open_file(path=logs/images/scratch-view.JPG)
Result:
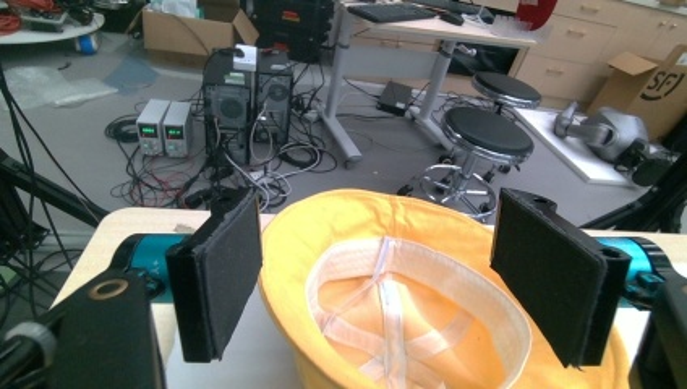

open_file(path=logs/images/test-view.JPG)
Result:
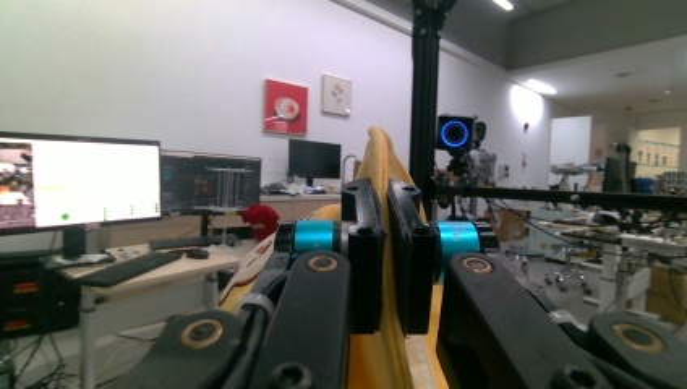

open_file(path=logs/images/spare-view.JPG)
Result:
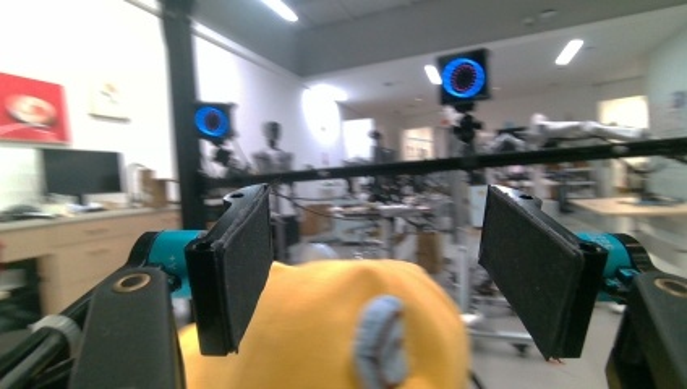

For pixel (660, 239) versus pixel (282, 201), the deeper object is pixel (282, 201).
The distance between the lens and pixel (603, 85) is 548cm.
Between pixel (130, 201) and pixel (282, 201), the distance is 145cm.
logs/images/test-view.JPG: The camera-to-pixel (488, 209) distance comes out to 372cm.
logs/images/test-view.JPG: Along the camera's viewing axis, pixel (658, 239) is 155cm out.
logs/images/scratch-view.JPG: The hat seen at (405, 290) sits 28cm from the camera.
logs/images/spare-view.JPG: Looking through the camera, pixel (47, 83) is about 289cm away.
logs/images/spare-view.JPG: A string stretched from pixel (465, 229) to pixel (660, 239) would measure 166cm.
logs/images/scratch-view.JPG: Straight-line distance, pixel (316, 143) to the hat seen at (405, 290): 156cm.
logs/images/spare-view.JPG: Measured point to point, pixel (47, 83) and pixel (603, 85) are 708cm apart.
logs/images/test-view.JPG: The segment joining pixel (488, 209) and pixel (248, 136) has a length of 256cm.
